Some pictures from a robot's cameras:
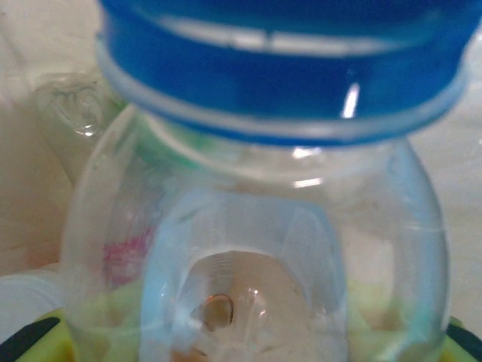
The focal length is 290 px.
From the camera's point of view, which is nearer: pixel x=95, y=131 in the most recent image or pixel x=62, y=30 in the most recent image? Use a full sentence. Of pixel x=95, y=131 in the most recent image and pixel x=62, y=30 in the most recent image, the camera is closer to pixel x=62, y=30 in the most recent image.
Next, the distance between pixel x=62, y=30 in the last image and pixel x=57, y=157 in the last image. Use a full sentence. The segment joining pixel x=62, y=30 in the last image and pixel x=57, y=157 in the last image has a length of 9.8 centimetres.
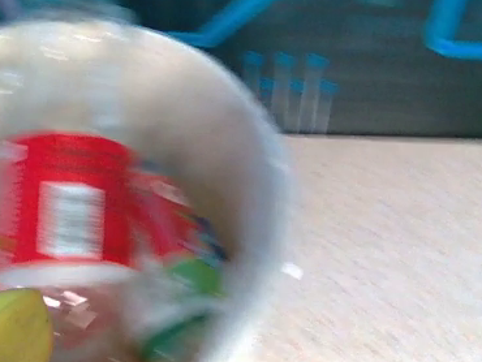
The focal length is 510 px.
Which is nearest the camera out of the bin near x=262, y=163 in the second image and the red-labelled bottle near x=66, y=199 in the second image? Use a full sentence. The nearer to the camera, of the bin near x=262, y=163 in the second image and the red-labelled bottle near x=66, y=199 in the second image, is the red-labelled bottle.
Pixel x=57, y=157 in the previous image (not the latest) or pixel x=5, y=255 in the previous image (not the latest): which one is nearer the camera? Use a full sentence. Between pixel x=57, y=157 in the previous image (not the latest) and pixel x=5, y=255 in the previous image (not the latest), the one closer to the camera is pixel x=57, y=157 in the previous image (not the latest).
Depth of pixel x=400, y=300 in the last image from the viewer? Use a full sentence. Pixel x=400, y=300 in the last image appears at a camera distance of 53.9 centimetres.
